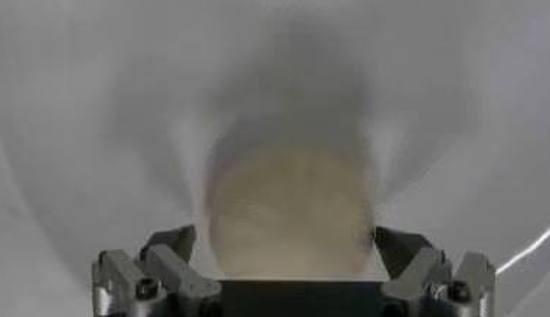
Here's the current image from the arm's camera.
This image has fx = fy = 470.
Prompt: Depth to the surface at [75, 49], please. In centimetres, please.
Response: about 23.4 cm

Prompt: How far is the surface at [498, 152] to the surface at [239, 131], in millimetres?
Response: about 143 mm

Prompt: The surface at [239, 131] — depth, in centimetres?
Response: about 25.0 cm

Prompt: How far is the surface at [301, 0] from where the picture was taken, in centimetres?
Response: about 24.5 cm

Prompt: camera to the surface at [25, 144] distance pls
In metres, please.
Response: about 0.235 m

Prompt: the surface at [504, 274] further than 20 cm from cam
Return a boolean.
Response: true

